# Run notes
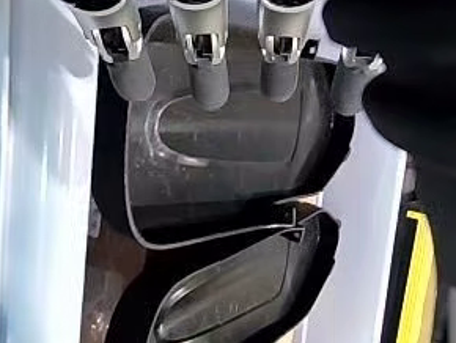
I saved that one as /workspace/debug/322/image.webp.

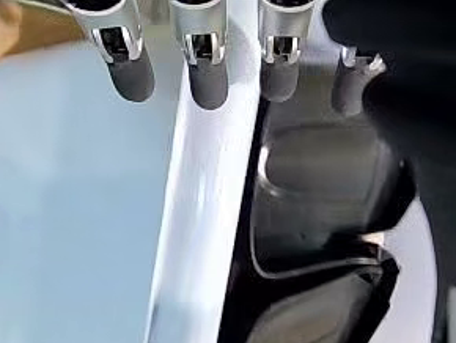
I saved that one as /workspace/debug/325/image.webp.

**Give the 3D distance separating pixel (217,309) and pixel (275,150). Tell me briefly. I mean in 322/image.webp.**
About 13.7 cm apart.

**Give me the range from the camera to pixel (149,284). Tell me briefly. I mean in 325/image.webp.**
That's 19.6 cm.

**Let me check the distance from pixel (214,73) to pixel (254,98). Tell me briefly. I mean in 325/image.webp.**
They're about 2.3 cm apart.

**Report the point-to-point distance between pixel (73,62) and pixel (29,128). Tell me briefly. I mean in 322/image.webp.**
approx 2.7 cm

